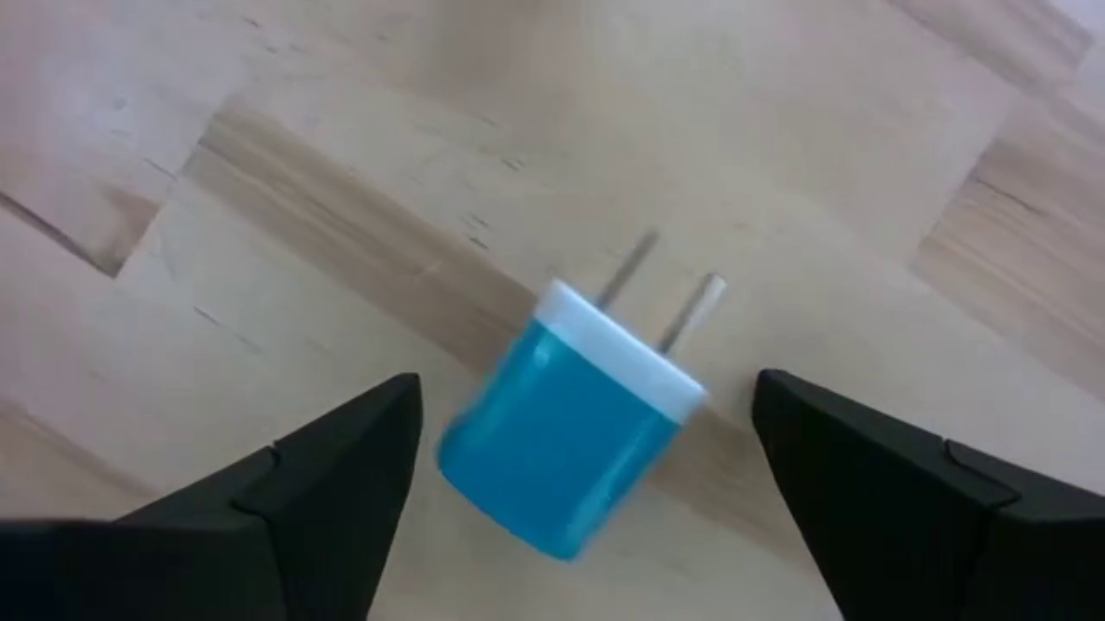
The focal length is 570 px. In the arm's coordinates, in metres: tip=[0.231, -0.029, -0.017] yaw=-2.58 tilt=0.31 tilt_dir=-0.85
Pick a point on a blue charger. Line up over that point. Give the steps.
Blue charger: at (561, 433)
Spot straight below the gripper: (604, 401)
Gap right in the image ≈ -0.008 m
Gap up in the image ≈ -0.001 m
Image right, in the arm's axes = (cos(yaw), sin(yaw)) = (cos(-2.58), sin(-2.58)) = (-0.846, -0.533)
Image up, in the arm's axes = (-sin(yaw), cos(yaw)) = (0.533, -0.846)
Move = gap right · image right + gap up · image up = -0.008 · (-0.846, -0.533) + (-0.001) · (0.533, -0.846) = (0.006, 0.005) m
New position = tip + move = (0.231, -0.029) + (0.006, 0.005) = (0.237, -0.024) m
Length of the move = √(0.006² + 0.005²) = 0.008 m
Already lined up (within 0.02 m)? 0.008 < 0.02, so yes
